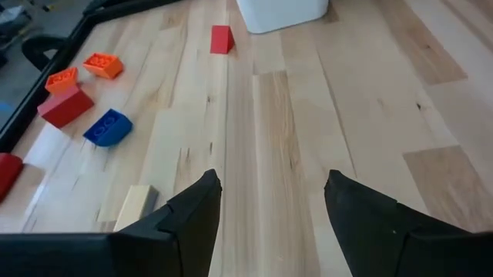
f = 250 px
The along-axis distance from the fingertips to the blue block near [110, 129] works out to 0.188m.
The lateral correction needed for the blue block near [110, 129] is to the left.
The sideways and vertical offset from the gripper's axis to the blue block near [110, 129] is 0.177m to the left and 0.033m down.
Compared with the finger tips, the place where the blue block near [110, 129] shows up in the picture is higher.
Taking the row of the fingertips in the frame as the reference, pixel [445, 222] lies below it.
